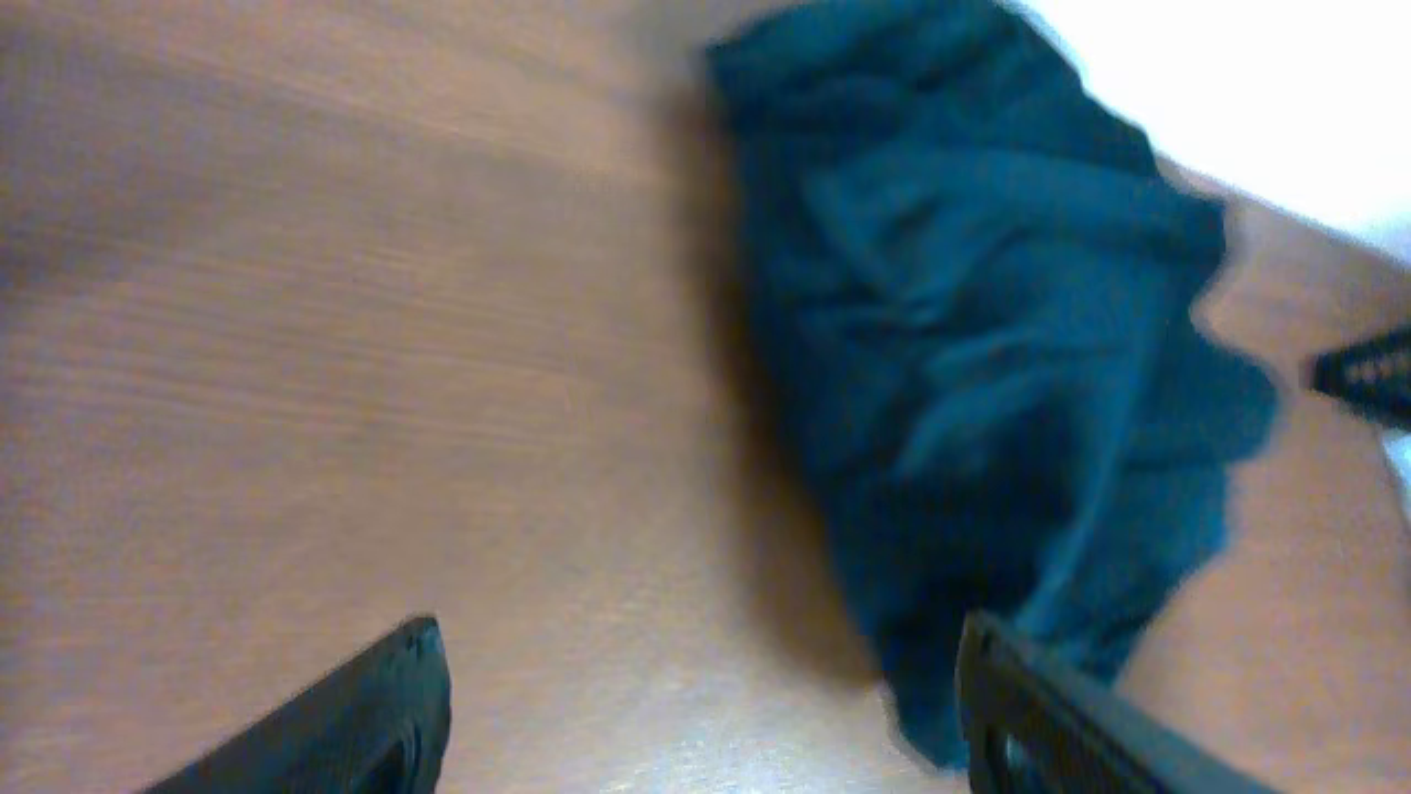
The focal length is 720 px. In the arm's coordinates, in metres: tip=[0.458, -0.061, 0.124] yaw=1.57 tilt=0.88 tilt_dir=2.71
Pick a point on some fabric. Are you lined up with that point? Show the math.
Fabric: at (1021, 417)
Spot straight below the gripper: (494, 640)
Gap right in the picture ≈ 0.165 m
Gap up in the picture ≈ 0.077 m
Picture right, in the arm's axes = (cos(yaw), sin(yaw)) = (cos(1.57), sin(1.57)) = (0.001, 1.000)
Picture up, in the arm's axes = (-sin(yaw), cos(yaw)) = (-1.000, 0.001)
Move = gap right · picture right + gap up · picture up = 0.165 · (0.001, 1.000) + 0.077 · (-1.000, 0.001) = (-0.077, 0.165) m
Target = tip + move = (0.458, -0.061) + (-0.077, 0.165) = (0.381, 0.104) m
Distance to move = √((-0.077)² + 0.165²) = 0.182 m
Lined up (within 0.02 m)? 0.182 ≥ 0.02, so no
